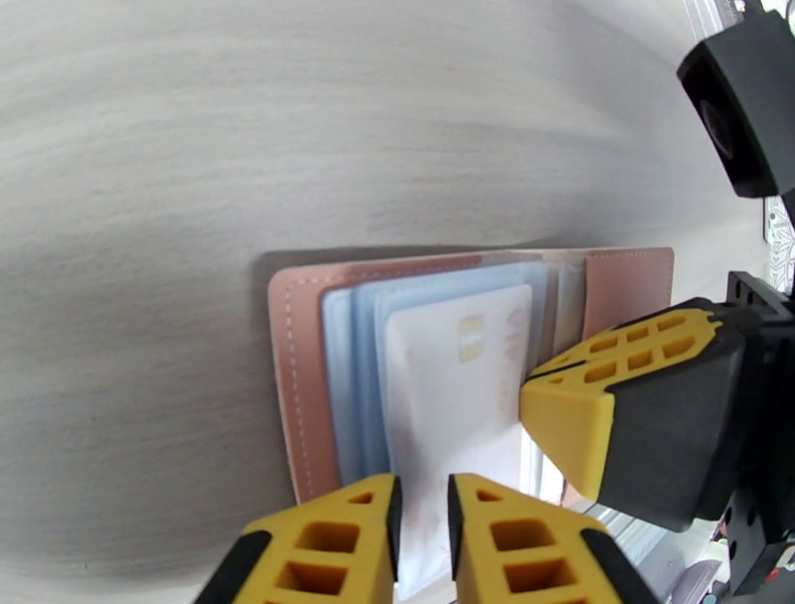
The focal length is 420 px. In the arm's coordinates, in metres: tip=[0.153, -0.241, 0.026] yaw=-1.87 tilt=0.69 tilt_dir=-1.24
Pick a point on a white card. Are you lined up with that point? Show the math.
White card: pixel (453, 355)
Going straight down, the gripper lands at: (379, 463)
Offset right in the picture: about 0.016 m
Offset up in the picture: about 0.031 m
Picture right, in the arm's axes = (cos(yaw), sin(yaw)) = (cos(-1.87), sin(-1.87)) = (-0.295, -0.956)
Picture up, in the arm's axes = (-sin(yaw), cos(yaw)) = (0.956, -0.295)
Move = offset right * picture right + offset up * picture up = 0.016 * (-0.295, -0.956) + 0.031 * (0.956, -0.295) = (0.025, -0.024) m
New position = tip + move = (0.153, -0.241) + (0.025, -0.024) = (0.178, -0.265) m
Length of the move = sqrt(0.025^2 + (-0.024)^2) = 0.035 m
Lined up (within 0.02 m)? 0.035 >= 0.02, so no
